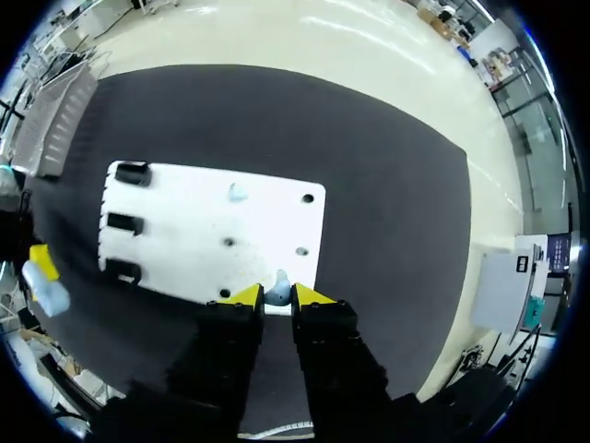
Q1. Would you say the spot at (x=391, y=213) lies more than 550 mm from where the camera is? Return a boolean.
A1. False

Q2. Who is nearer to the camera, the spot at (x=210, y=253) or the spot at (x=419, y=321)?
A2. spot at (x=210, y=253)

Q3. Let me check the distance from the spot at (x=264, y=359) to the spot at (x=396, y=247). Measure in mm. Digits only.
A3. 234

